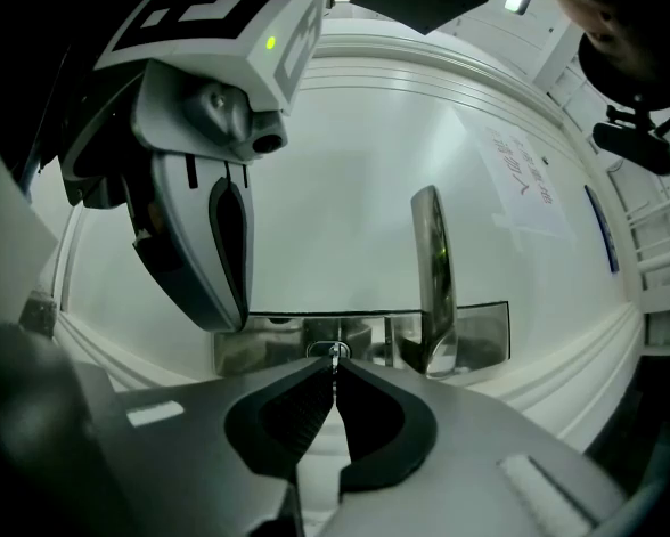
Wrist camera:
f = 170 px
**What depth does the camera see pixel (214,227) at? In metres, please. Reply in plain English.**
Pixel (214,227) has a depth from the camera of 0.072 m.

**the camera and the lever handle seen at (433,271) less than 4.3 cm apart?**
no

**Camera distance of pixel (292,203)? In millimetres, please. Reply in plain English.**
In camera coordinates, pixel (292,203) has a depth of 187 mm.

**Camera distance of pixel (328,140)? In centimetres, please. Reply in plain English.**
The depth of pixel (328,140) is 20.6 cm.

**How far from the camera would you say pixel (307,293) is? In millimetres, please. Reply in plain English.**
Along the camera's viewing axis, pixel (307,293) is 165 mm out.

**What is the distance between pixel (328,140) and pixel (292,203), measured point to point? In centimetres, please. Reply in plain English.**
The direct distance between pixel (328,140) and pixel (292,203) works out to 11.0 cm.

